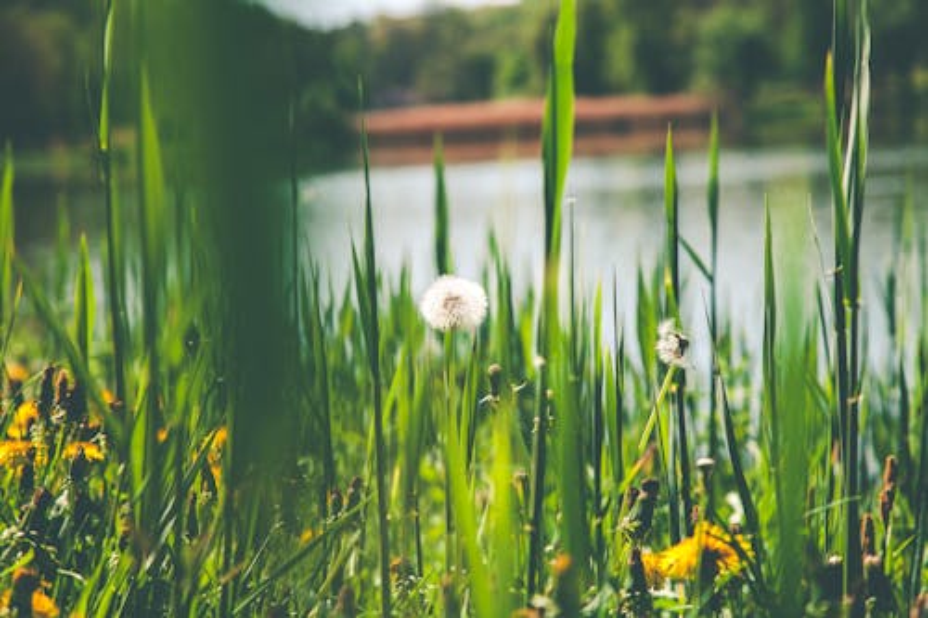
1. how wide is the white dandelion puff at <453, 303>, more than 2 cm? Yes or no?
Yes
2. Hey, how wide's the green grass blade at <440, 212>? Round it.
1 cm
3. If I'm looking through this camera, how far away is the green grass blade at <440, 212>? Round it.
154 cm
